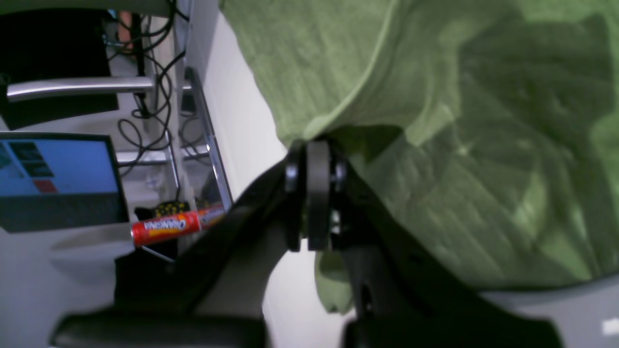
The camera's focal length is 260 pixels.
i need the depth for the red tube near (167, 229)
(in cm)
64.2

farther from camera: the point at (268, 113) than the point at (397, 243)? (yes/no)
yes

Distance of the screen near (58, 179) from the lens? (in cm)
73.2

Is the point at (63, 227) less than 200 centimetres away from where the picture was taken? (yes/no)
yes

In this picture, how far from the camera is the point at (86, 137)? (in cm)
62.6

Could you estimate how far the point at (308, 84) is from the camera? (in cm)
20.4

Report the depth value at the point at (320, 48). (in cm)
18.2

